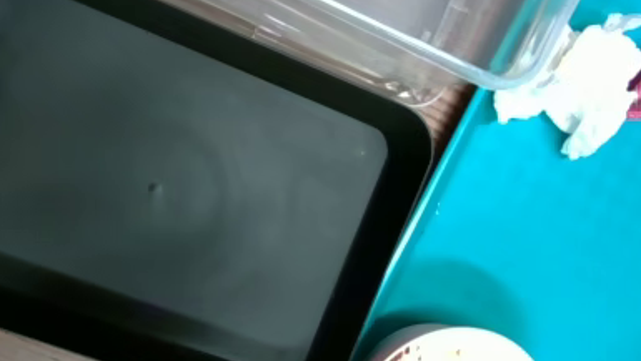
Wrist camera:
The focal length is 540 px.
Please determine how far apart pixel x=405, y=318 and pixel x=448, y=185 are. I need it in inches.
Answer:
3.5
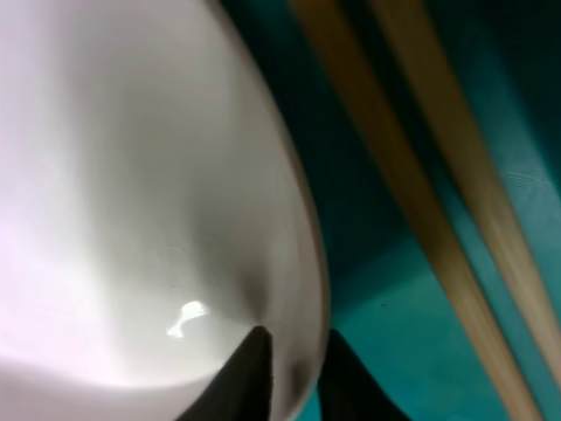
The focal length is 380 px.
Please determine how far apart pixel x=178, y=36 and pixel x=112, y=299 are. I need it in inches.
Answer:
3.2
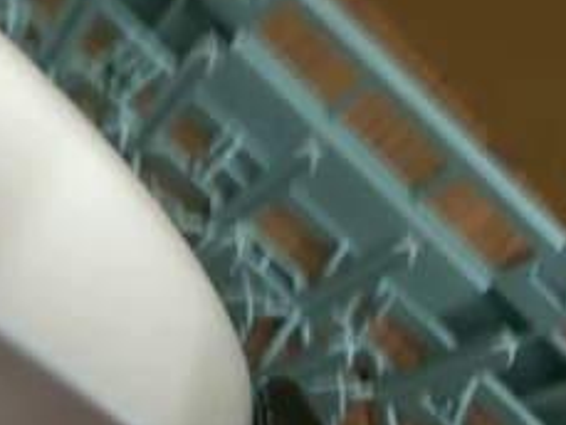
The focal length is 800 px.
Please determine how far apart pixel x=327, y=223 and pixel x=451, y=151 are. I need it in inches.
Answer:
2.9
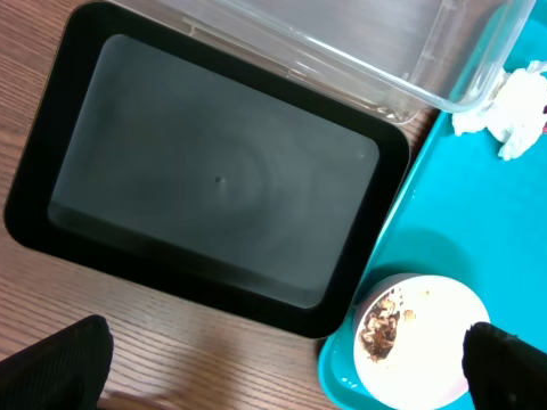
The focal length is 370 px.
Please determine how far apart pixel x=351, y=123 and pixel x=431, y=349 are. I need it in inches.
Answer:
8.6
